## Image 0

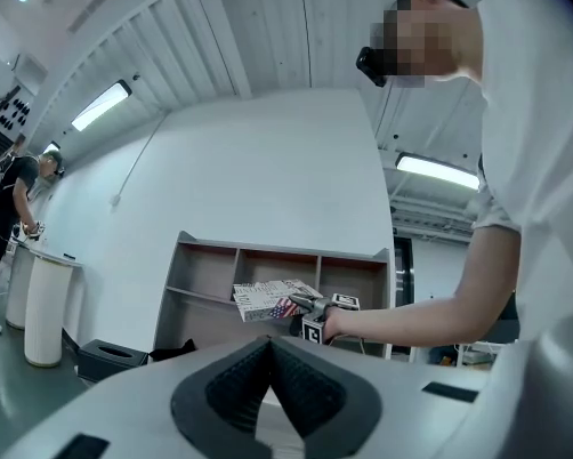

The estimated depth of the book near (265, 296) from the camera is 18 inches.
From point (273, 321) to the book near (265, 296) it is 10 inches.
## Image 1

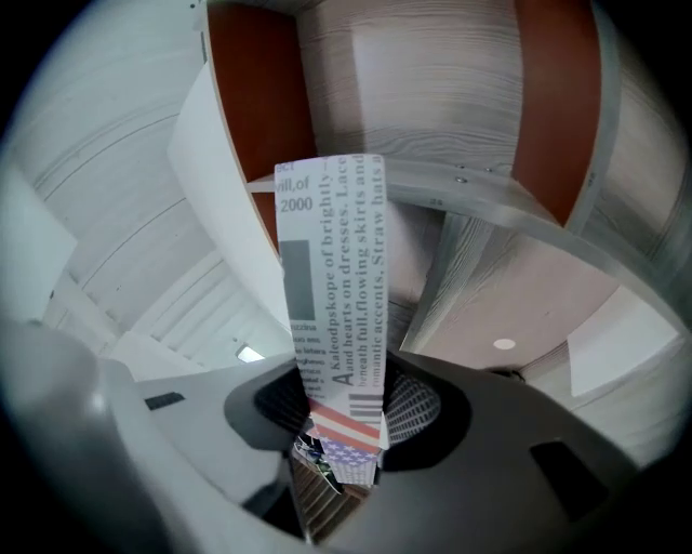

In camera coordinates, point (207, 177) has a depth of 21 inches.
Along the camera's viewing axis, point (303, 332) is 3 inches out.
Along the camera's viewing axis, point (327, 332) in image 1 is 3 inches out.
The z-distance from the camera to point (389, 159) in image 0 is 78 inches.
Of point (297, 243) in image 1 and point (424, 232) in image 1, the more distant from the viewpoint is point (424, 232) in image 1.
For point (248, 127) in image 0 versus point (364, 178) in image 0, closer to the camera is point (364, 178) in image 0.
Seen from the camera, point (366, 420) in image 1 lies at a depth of 3 inches.
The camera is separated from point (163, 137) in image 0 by 54 inches.
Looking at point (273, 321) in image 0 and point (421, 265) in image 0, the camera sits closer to point (273, 321) in image 0.
